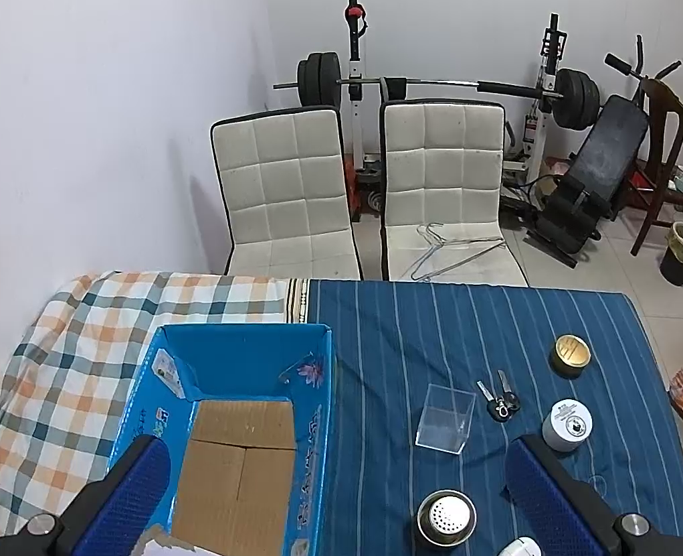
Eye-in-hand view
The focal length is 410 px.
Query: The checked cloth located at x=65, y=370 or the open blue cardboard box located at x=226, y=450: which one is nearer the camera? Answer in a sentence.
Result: Out of the checked cloth located at x=65, y=370 and the open blue cardboard box located at x=226, y=450, closest to the camera is the open blue cardboard box.
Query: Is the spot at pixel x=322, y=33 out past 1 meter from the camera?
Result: yep
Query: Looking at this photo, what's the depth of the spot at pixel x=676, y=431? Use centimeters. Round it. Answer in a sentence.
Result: Seen from the camera, the spot at pixel x=676, y=431 lies at a depth of 45 centimeters.
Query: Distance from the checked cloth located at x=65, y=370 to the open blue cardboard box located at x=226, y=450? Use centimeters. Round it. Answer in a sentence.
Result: The distance separating the open blue cardboard box located at x=226, y=450 and the checked cloth located at x=65, y=370 is roughly 36 centimeters.
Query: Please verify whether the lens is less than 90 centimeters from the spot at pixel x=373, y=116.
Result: nope
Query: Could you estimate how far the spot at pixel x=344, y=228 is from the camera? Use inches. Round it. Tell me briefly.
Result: The spot at pixel x=344, y=228 sits 53 inches from the camera.
